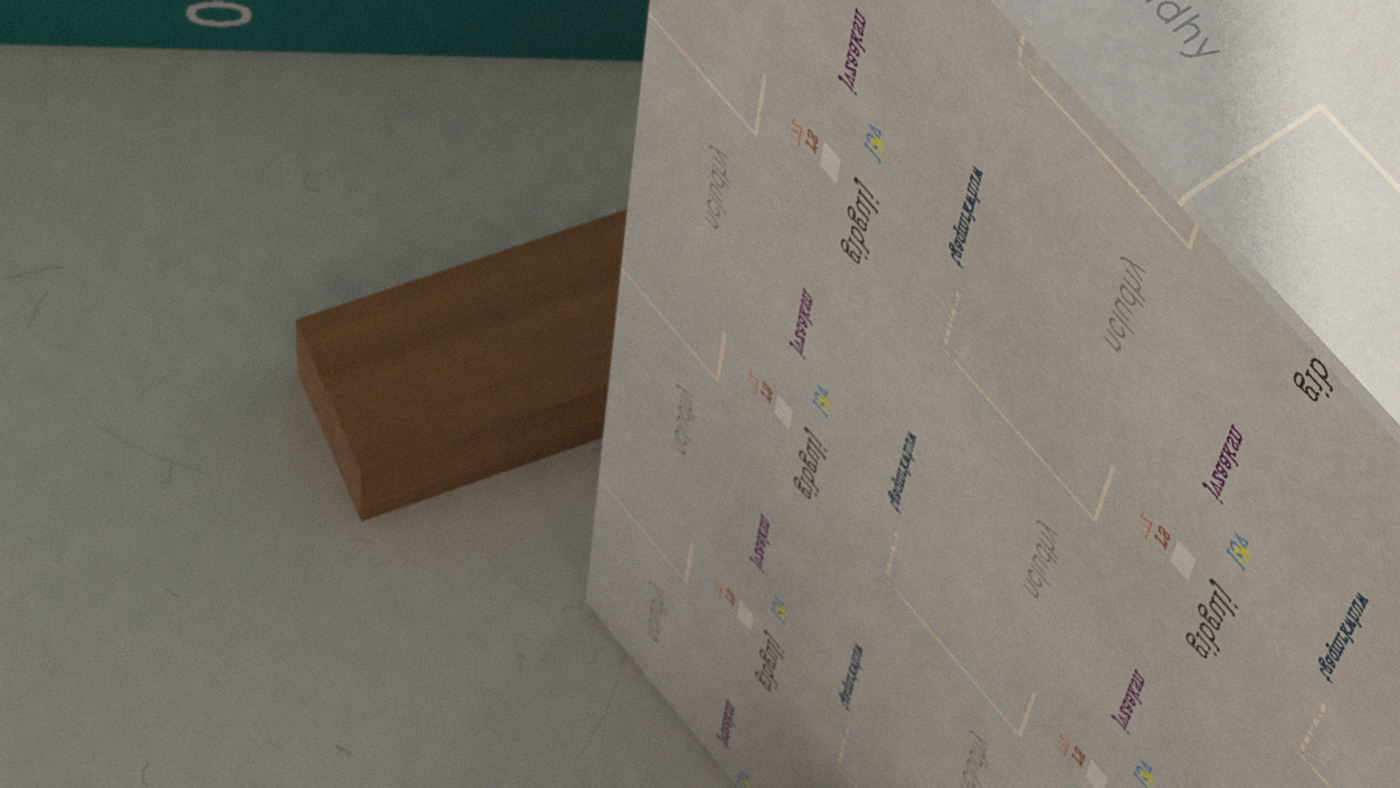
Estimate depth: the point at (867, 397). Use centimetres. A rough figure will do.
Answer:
About 43 centimeters.
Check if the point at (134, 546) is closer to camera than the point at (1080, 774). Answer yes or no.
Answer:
No.
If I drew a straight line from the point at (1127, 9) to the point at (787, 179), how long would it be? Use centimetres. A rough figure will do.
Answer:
About 7 centimeters.
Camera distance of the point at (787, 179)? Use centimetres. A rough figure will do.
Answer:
About 42 centimeters.
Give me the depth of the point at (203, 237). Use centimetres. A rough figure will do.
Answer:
About 57 centimeters.
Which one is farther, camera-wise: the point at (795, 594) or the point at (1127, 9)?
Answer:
The point at (795, 594).
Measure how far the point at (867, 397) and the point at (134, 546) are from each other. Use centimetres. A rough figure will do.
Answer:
About 15 centimeters.
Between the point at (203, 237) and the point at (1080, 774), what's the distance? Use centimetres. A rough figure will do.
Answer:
About 18 centimeters.
